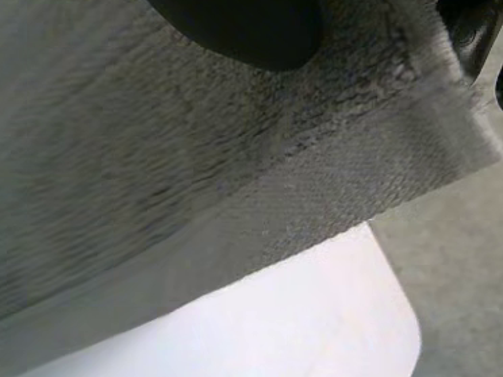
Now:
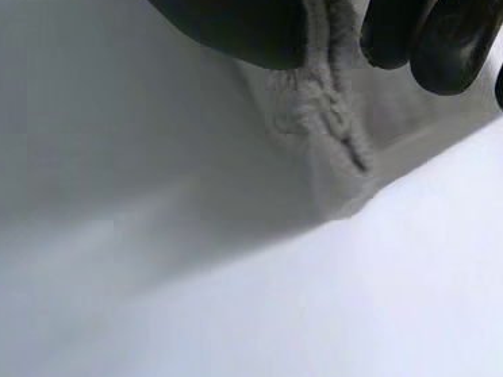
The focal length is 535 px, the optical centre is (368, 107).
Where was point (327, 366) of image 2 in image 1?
out of view
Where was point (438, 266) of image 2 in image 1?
[191, 322]
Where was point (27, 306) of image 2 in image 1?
out of view
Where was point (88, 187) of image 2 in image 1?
out of view
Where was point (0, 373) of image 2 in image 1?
out of view
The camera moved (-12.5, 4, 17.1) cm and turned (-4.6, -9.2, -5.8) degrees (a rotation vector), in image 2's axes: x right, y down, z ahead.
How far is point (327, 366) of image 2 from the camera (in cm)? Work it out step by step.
Same point in image 1: out of view, so can't triangulate
Estimated depth ~ 20.3 cm
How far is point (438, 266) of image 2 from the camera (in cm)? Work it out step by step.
Same point in image 1: (191, 322)
Lens distortion: small
Without the rotation = (191, 322) rotated by (4.6, 9.2, 5.8) degrees = (268, 253)
Parallax in x = 268 - 438 = -170 px
Pixels from centre = 268 - 368 = -100 px
Depth = (focal length * move right - pixels from centre * move ahead) / parallax = (535 * (-12.5) - (-100) * 17.1) / (-170) = (-6687.5 - (-1710)) / (-170) = -4977.5 / (-170) = 29.3 cm
